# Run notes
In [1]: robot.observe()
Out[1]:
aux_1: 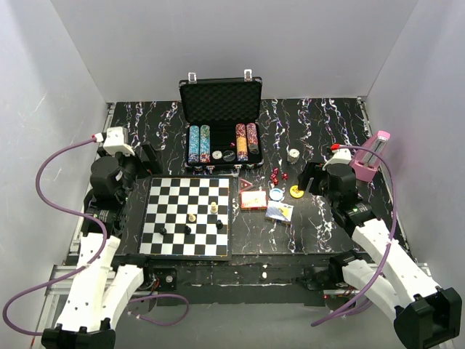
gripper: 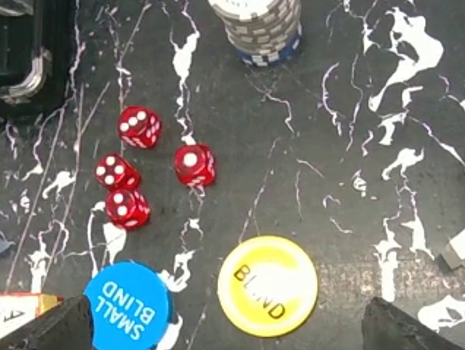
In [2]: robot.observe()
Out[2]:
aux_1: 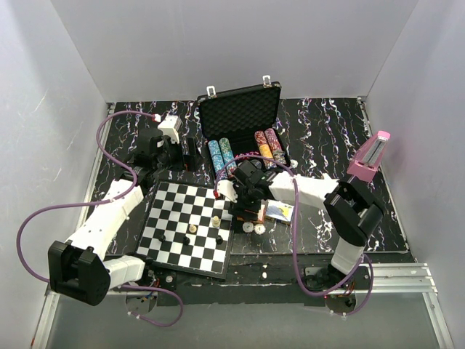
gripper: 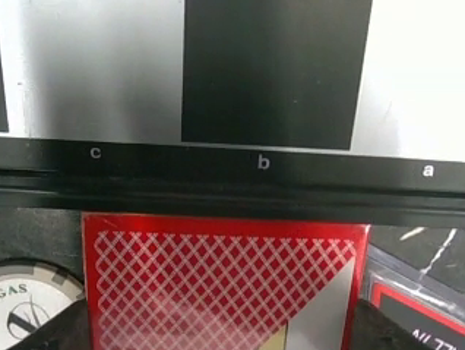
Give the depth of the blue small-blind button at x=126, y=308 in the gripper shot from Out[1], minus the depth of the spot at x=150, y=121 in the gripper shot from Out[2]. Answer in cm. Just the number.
17.6
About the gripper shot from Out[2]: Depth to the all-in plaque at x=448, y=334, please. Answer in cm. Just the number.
15.3
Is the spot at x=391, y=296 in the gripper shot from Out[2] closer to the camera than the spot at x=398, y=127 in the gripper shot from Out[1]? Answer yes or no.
yes
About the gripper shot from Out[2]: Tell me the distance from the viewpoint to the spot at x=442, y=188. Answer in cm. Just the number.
12.6
